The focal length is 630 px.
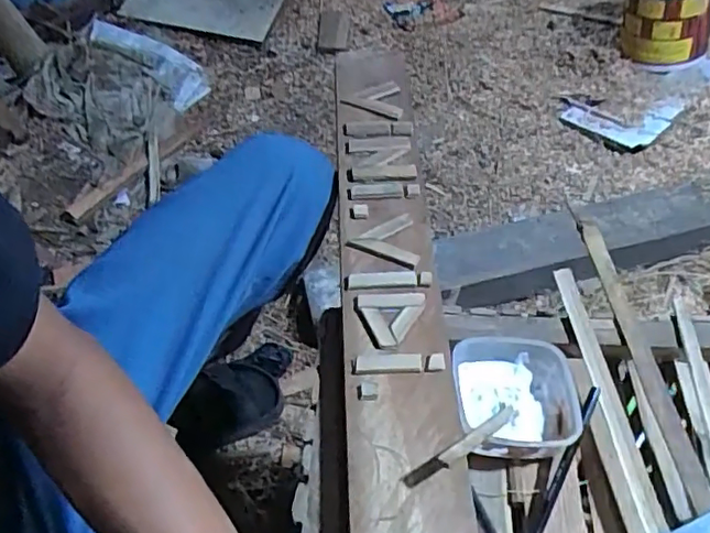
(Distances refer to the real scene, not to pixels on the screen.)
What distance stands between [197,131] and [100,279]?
731 mm

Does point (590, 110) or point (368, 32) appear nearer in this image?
point (590, 110)

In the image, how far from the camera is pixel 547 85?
1350 millimetres

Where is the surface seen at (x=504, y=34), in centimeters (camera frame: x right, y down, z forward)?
(34.9, -54.0, 147.3)

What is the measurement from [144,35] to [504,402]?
121.3 cm

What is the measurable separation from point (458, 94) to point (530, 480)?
1029 millimetres

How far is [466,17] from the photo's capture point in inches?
59.35

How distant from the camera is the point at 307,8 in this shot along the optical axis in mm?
1458

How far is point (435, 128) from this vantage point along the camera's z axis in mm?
1275

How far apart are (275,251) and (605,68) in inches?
40.90

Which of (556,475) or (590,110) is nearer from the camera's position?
(556,475)

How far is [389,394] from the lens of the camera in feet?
1.56

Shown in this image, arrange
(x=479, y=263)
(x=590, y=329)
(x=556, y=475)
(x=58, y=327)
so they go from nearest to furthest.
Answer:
(x=58, y=327)
(x=556, y=475)
(x=590, y=329)
(x=479, y=263)

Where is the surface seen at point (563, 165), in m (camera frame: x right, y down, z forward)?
(0.407, -0.197, 1.235)

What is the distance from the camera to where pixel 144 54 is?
4.434 ft

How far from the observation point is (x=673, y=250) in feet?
3.39

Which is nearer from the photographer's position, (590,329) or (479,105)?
(590,329)

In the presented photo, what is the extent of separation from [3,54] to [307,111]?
2.041 feet

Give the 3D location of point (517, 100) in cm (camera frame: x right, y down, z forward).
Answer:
(34.4, -35.0, 133.3)

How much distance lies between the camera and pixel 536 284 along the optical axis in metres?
0.96

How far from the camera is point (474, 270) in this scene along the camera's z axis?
38.35 inches

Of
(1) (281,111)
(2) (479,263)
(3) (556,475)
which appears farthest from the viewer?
(1) (281,111)

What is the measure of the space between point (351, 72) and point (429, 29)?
826mm
